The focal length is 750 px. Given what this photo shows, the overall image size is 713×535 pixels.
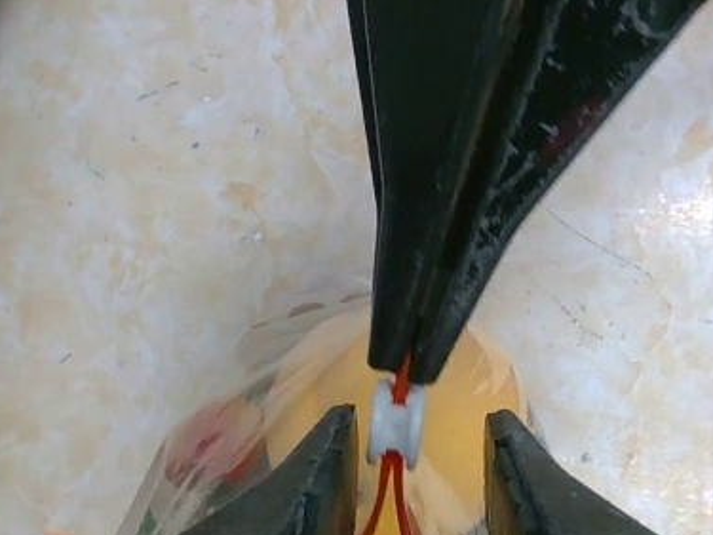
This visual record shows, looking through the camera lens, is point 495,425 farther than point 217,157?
No

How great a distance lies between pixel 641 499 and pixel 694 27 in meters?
0.242

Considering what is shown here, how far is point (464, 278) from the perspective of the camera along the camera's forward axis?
11.5cm

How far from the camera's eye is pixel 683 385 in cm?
34.8

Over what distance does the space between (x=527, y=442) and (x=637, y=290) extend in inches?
10.54

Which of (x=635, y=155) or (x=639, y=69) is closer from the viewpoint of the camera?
(x=639, y=69)

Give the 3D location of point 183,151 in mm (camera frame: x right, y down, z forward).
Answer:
(-92, -62, 416)

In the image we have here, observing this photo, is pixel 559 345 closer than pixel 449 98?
No

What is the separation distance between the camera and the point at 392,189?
0.352 feet

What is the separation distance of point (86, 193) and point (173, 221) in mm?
53

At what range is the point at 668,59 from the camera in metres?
0.381

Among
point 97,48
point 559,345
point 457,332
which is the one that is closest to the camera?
point 457,332

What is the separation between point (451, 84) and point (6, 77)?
0.413 metres

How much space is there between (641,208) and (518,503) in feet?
1.004

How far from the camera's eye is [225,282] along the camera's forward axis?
398 mm

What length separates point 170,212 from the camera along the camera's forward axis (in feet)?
1.347

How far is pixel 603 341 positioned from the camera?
0.358 meters

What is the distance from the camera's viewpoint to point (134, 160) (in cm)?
42.0

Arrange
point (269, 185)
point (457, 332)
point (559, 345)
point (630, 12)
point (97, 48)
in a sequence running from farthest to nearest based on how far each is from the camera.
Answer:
point (97, 48) > point (269, 185) > point (559, 345) > point (457, 332) > point (630, 12)

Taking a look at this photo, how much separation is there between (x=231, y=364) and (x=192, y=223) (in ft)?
0.258

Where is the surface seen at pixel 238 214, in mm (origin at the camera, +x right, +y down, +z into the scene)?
(-62, -27, 404)

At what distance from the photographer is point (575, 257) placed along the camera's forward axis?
0.369 meters

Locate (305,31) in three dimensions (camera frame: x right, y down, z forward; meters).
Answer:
(-0.027, -0.127, 0.418)
